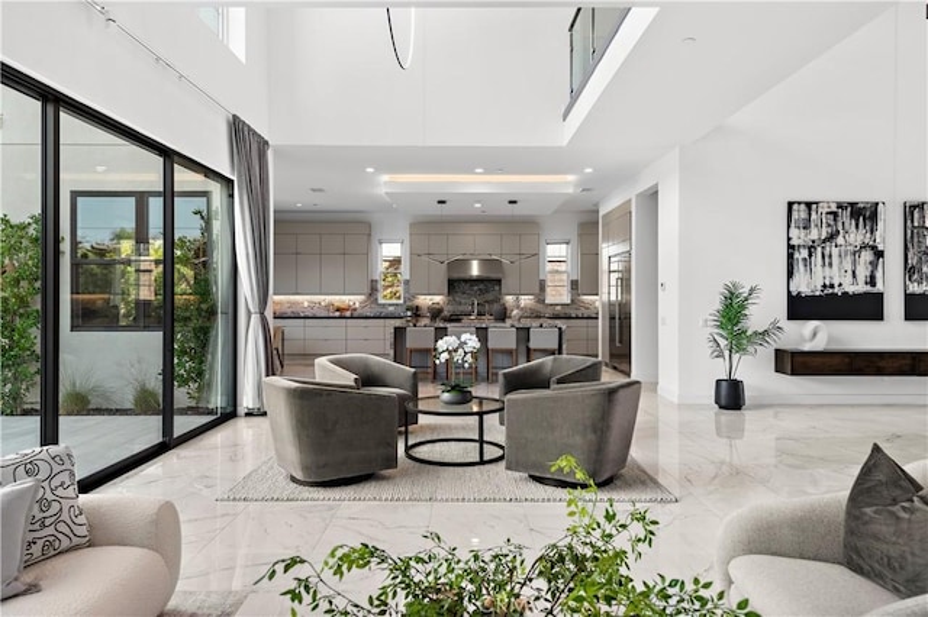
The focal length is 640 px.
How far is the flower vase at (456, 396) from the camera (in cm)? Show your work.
Opposite edges: (439, 398), (473, 395)
Physical size ≈ 26.0 cm
Size in pixels = √((473 − 439)² + (398 − 395)²) = 34 px
Distance = focal length × physical size / size in pixels = 640 × 26.0 / 34 = 489.4 cm
